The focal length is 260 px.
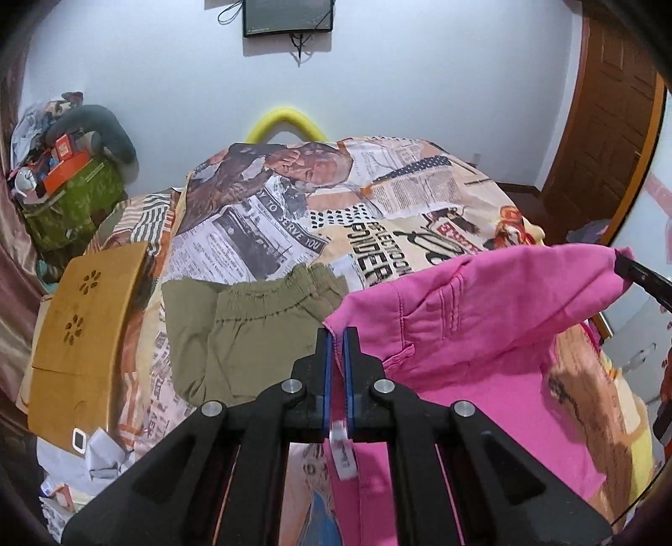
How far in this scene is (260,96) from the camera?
39.67 inches

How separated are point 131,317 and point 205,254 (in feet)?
0.750

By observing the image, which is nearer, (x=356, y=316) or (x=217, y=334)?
(x=356, y=316)

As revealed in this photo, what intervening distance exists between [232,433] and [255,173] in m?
0.551

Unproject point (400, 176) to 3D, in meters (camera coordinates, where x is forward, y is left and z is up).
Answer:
(0.533, -0.142, 0.210)

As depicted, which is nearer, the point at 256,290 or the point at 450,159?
the point at 256,290

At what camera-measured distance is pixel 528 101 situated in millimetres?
1151

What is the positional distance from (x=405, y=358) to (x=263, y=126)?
1.304 meters

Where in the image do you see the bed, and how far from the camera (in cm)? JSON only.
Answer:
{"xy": [377, 210], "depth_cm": 52.1}

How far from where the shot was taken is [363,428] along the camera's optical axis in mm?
64

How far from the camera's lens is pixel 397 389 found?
0.075m

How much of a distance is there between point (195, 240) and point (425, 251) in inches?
16.23

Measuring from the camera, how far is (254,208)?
498 mm

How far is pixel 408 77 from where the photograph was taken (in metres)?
1.050

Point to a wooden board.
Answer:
[83, 328]

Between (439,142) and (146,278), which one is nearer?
(146,278)

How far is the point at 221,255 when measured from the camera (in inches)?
16.90

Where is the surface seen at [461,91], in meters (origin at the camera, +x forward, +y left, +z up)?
(1.124, -0.742, 1.066)

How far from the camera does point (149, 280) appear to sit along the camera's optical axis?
0.517 metres
